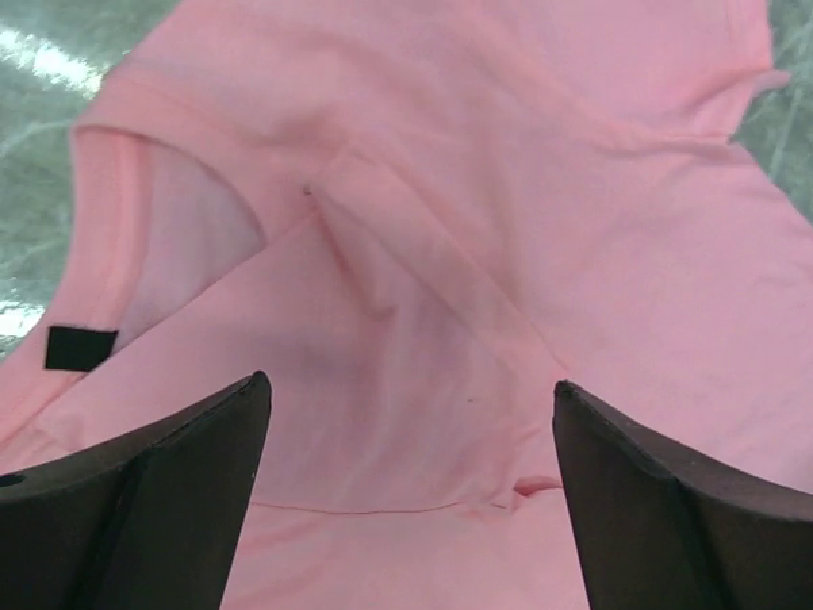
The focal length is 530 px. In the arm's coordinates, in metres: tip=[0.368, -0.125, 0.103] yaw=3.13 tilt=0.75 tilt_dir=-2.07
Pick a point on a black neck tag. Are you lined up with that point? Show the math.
Black neck tag: pixel (81, 349)
Where the gripper would land if lowered vertically: (334, 322)
Error right in the image ~ -0.096 m
Error up in the image ~ -0.003 m
Image right, in the arm's axes = (cos(yaw), sin(yaw)) = (cos(3.13), sin(3.13)) = (-1.000, 0.012)
Image up, in the arm's axes = (-sin(yaw), cos(yaw)) = (-0.012, -1.000)
Move = error right * image right + error up * image up = -0.096 * (-1.000, 0.012) + (-0.003) * (-0.012, -1.000) = (0.096, 0.002) m
Target = tip + move = (0.368, -0.125) + (0.096, 0.002) = (0.464, -0.123) m
Length of the move = sqrt(0.096**2 + 0.002**2) = 0.096 m
Lined up (within 0.02 m)? 0.096 >= 0.02, so no
